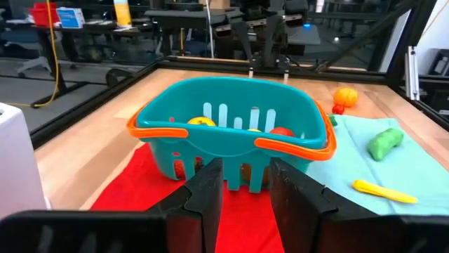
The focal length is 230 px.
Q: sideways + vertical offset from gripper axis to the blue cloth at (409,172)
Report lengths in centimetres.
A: 26.0 cm to the right; 11.9 cm down
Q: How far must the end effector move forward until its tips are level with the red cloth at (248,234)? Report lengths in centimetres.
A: 9.0 cm
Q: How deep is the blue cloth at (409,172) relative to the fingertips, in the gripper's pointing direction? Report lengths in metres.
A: 0.195 m
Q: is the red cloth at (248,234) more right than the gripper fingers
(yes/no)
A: yes
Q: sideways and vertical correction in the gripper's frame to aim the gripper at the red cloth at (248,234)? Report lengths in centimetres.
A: 1.3 cm to the right; 13.1 cm down
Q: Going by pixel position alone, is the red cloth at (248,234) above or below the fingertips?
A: below
